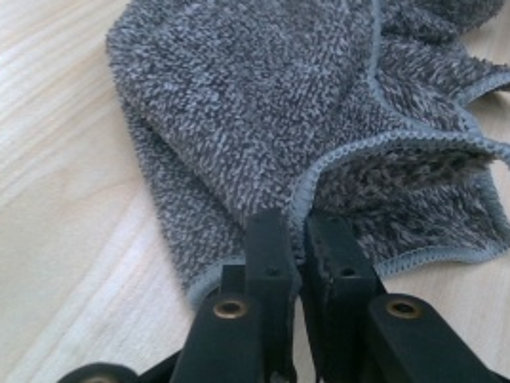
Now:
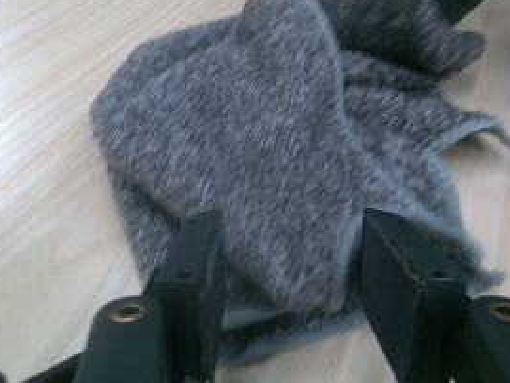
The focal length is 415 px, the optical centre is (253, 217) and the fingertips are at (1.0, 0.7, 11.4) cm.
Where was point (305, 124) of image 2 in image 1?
[340, 79]
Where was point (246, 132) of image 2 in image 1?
[275, 79]
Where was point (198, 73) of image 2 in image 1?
[229, 10]
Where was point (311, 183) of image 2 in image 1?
[335, 139]
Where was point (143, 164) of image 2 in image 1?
[160, 102]
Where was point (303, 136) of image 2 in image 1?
[336, 90]
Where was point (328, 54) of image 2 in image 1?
[370, 12]
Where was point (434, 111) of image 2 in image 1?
[461, 63]
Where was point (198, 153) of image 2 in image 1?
[221, 97]
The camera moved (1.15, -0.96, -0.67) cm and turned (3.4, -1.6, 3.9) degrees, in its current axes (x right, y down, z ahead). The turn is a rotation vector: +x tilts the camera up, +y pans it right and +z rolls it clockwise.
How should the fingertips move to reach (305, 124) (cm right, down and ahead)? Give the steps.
Match in image 1: (340, 79)
Lens distortion: small
Without the rotation = (340, 79) rotated by (-3.4, 1.6, -3.9) degrees = (342, 99)
Shift in x = 342 − 305 = 37 px
Pixels from centre = 342 − 253 = 89 px
Depth = (focal length × move right − pixels from centre × move ahead) / shift = (415 × 1.15 − 89 × (-0.67)) / 37 = (477.25 − (-59.63)) / 37 = 536.88 / 37 = 14.5 cm
Right of the camera = (x − centre x) × depth / focal length = (305 − 253) × 14.5 / 415 = 1.8 cm
Down from the camera = (y − centre y) × depth / focal length = (124 − 217) × 14.5 / 415 = -3.2 cm
Offset = (right, down, depth) − fingertips = (1.8, -3.2, 14.5) − (1.0, 0.7, 11.4) = (0.8, -3.9, 3.1) cm
Between the fingers? no
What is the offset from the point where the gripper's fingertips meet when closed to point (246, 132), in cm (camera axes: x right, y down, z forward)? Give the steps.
Match in image 1: (275, 79)
Lens distortion: small
Without the rotation = (275, 79) rotated by (-3.4, 1.6, -3.9) degrees = (278, 104)
Shift in x = 278 − 246 = 32 px
Pixels from centre = 278 − 253 = 25 px
Depth = (focal length × move right − pixels from centre × move ahead) / shift = (415 × 1.15 − 25 × (-0.67)) / 32 = (477.25 − (-16.75)) / 32 = 494 / 32 = 15.4 cm
Right of the camera = (x − centre x) × depth / focal length = (246 − 253) × 15.4 / 415 = -0.3 cm
Down from the camera = (y − centre y) × depth / focal length = (132 − 217) × 15.4 / 415 = -3.2 cm
Offset = (right, down, depth) − fingertips = (-0.3, -3.2, 15.4) − (1.0, 0.7, 11.4) = (-1.3, -3.9, 4.0) cm
Between the fingers? no
